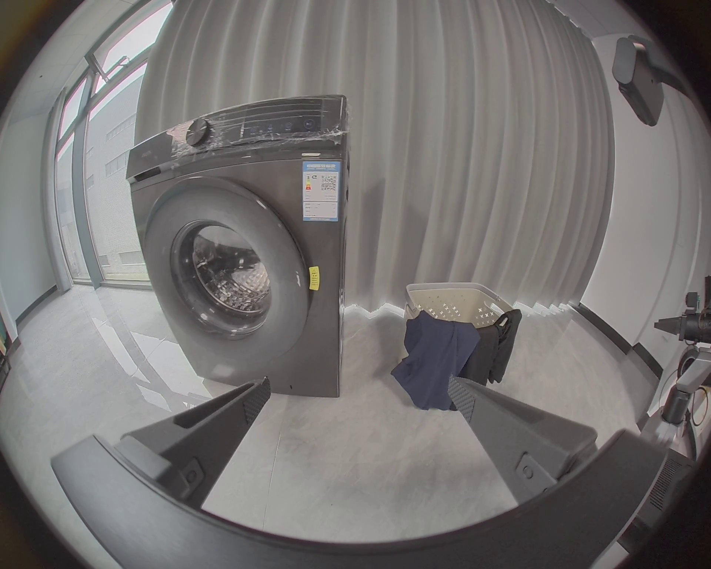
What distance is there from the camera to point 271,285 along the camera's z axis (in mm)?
399

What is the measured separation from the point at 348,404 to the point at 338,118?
0.799 meters

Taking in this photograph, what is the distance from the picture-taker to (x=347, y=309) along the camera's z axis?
3.756 ft

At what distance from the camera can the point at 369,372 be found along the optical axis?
0.756 metres

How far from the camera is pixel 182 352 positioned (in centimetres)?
71.8

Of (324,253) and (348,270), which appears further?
(348,270)

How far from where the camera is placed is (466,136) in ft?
2.329

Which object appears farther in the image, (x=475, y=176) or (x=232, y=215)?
(x=475, y=176)

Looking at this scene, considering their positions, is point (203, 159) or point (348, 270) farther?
point (348, 270)

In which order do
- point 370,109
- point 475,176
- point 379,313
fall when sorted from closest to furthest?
point 370,109 → point 475,176 → point 379,313

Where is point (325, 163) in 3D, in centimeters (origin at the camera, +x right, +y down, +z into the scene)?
(-5.4, -21.7, 31.0)

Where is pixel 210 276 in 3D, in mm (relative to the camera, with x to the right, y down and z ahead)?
(-439, -23, 500)

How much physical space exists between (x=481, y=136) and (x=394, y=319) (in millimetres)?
1084

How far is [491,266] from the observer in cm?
104.6

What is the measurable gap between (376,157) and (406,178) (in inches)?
7.66

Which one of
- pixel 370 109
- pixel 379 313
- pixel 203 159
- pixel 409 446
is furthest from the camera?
pixel 379 313

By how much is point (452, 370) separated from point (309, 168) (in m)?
0.614

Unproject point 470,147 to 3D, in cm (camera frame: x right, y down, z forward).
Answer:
(55.0, -65.5, 72.0)

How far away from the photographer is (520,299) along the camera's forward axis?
1.225 meters

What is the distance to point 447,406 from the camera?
54.7 cm

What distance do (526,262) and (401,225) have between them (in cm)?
91.6

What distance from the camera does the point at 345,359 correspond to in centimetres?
81.7

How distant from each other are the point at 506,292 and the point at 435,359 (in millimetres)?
1108
